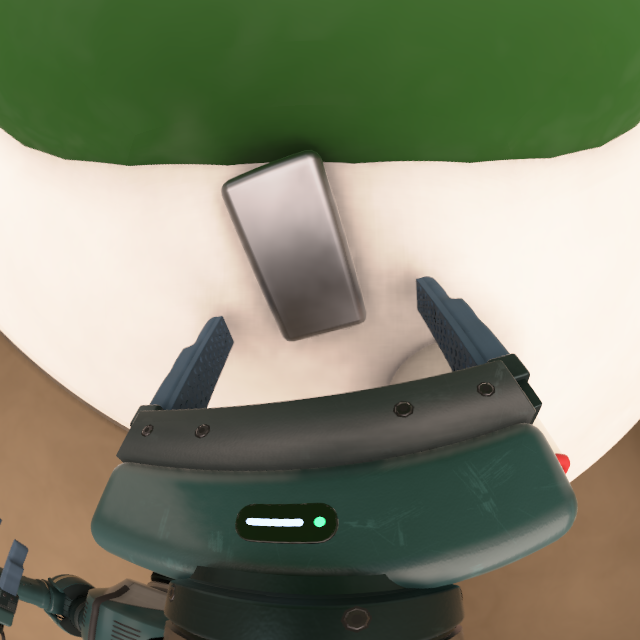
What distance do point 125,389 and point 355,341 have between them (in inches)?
8.77

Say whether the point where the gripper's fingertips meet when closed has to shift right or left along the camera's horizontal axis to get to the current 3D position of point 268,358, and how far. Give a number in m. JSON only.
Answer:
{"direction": "left", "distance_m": 0.036}

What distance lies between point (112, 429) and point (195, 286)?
211.9cm

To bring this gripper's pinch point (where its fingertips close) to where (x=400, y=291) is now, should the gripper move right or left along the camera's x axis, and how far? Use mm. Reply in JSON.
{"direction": "right", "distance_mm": 50}

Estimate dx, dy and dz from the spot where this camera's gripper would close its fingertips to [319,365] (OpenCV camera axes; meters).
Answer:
(0.000, 0.037, 0.039)

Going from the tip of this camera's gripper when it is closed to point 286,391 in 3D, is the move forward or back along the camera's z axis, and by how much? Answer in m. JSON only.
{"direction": "forward", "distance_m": 0.053}

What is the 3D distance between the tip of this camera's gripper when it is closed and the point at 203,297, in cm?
7.6

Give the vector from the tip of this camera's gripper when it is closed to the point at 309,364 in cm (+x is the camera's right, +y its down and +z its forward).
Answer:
(-0.7, 3.6, 3.9)

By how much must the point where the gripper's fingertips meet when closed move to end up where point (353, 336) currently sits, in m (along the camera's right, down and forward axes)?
(0.023, 0.015, 0.027)

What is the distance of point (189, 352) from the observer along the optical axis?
0.404 feet

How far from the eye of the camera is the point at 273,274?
0.132 meters

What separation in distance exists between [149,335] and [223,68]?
182mm

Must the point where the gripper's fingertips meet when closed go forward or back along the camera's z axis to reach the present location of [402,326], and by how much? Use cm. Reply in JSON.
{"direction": "forward", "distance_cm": 2.2}

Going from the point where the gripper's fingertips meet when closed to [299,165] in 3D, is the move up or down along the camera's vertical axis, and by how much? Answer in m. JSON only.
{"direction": "up", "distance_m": 0.062}

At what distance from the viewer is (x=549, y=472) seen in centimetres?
3.2

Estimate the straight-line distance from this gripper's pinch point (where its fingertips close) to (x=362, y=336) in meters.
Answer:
0.042

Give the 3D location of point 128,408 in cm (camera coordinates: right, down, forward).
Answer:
(-20.3, 9.4, 23.0)

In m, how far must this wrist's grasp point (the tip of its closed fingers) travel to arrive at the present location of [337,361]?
0.052

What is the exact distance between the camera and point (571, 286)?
155mm

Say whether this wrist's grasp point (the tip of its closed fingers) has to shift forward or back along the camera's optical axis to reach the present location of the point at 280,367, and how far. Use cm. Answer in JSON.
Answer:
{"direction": "forward", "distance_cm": 4.1}
